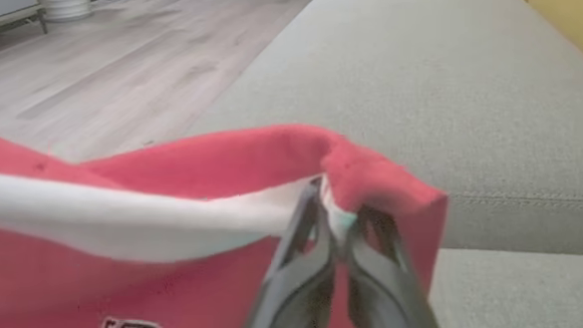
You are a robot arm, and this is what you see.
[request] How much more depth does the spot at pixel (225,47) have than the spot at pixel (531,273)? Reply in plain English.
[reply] The spot at pixel (225,47) sits deeper in the scene than the spot at pixel (531,273), by 1.98m.
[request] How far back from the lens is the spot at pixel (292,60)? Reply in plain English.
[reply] The spot at pixel (292,60) has a depth from the camera of 0.73m.
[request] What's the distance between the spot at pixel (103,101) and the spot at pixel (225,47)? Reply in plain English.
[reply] The spot at pixel (225,47) lies at a distance from the spot at pixel (103,101) of about 0.69m.
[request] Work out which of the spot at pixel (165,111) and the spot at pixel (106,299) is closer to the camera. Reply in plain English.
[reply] Of the spot at pixel (165,111) and the spot at pixel (106,299), the one in front from the camera's view is the spot at pixel (106,299).
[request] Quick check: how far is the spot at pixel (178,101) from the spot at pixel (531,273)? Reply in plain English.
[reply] The segment joining the spot at pixel (178,101) and the spot at pixel (531,273) has a length of 1.51m.
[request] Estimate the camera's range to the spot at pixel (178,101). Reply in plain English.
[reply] Measured from the camera, the spot at pixel (178,101) is 1.67m away.
